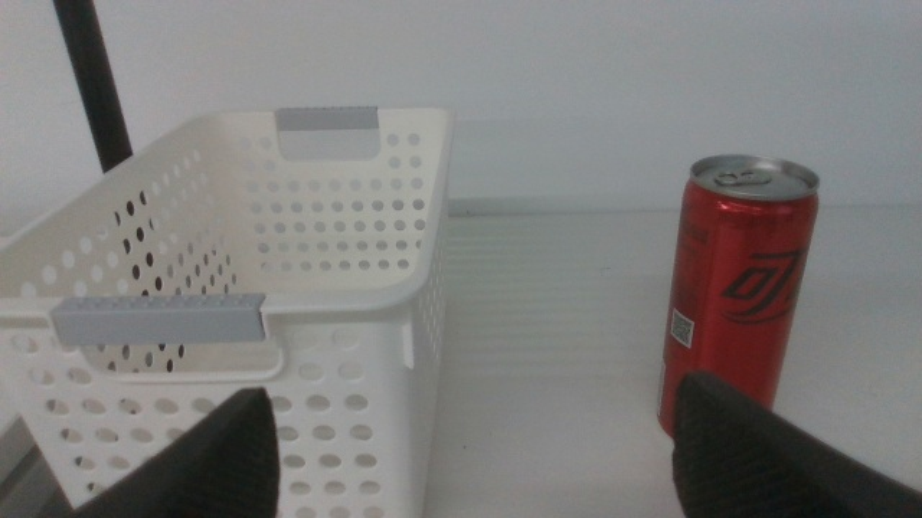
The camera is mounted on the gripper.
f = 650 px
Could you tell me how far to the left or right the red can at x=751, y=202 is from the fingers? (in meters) 0.113 meters right or so.
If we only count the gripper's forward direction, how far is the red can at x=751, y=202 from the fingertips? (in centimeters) 15.5 centimeters forward.
